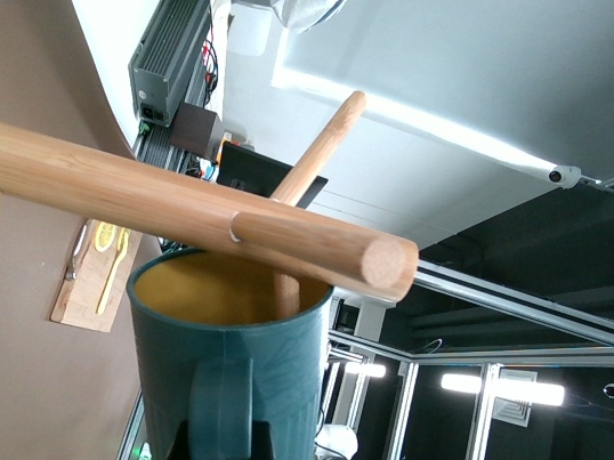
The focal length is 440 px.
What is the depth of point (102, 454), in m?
1.474
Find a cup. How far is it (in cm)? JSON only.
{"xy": [224, 365], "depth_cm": 14.3}
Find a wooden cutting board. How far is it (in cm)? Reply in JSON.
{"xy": [78, 301], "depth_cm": 68.3}
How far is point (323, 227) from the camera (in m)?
0.156
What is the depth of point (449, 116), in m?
2.969
